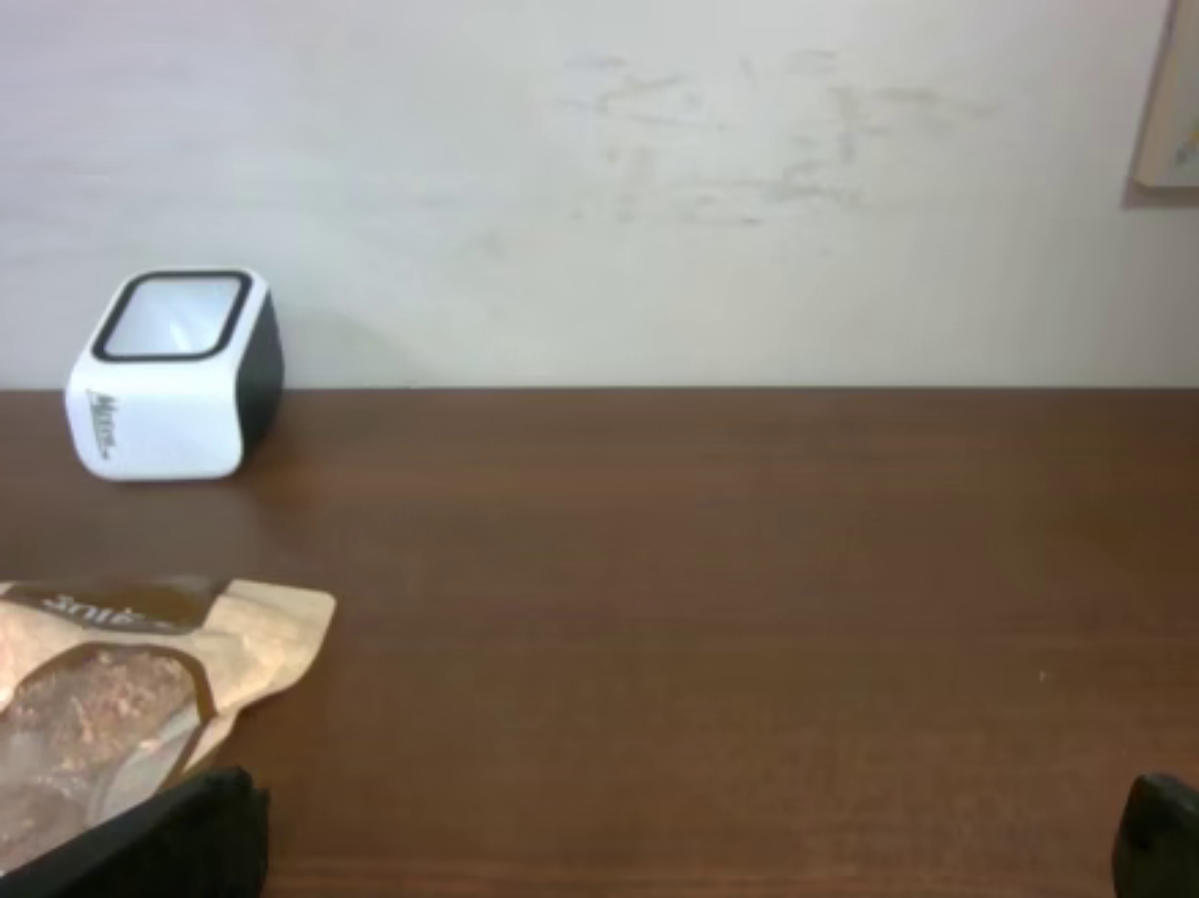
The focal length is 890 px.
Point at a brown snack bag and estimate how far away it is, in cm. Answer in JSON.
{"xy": [53, 694], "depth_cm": 29.9}
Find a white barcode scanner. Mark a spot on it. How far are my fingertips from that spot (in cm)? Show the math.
Where the fingertips would meet: at (685, 815), depth ≈ 9.5 cm
White barcode scanner: at (176, 381), depth ≈ 48.1 cm
Ahead = object depth - fingertip depth = 48.1 - 9.5 = 38.6 cm
Right of the fingertips ≈ -27.8 cm
Down from the fingertips ≈ -9.3 cm
Distance = √(ahead² + right² + down²) = √(38.6² + (-27.8)² + (-9.3)²) = 48.5 cm
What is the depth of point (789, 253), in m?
0.605
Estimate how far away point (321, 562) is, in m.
0.436
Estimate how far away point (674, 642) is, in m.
0.390
